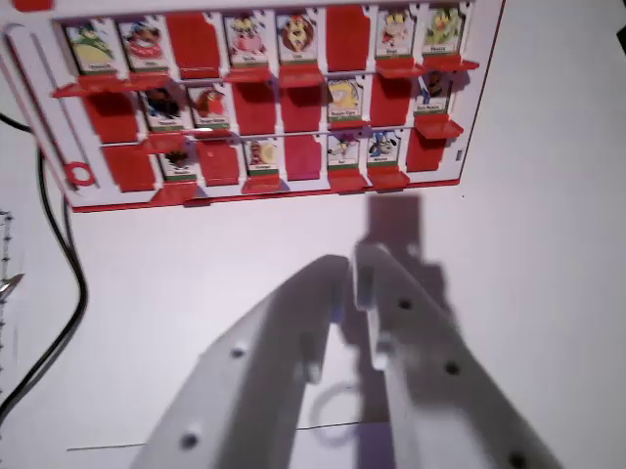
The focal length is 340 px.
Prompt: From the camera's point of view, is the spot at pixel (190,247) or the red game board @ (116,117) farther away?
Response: spot at pixel (190,247)

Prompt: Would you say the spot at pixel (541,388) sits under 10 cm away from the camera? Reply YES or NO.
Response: NO

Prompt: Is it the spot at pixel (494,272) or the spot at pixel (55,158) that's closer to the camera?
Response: spot at pixel (55,158)

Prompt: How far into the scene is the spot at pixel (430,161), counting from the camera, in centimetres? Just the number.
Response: 26.8

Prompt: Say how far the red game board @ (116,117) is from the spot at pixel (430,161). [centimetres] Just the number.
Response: 22.9

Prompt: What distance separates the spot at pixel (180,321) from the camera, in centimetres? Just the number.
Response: 26.0

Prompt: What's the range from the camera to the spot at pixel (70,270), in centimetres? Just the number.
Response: 26.4

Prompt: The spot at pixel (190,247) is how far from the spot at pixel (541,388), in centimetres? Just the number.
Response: 29.3

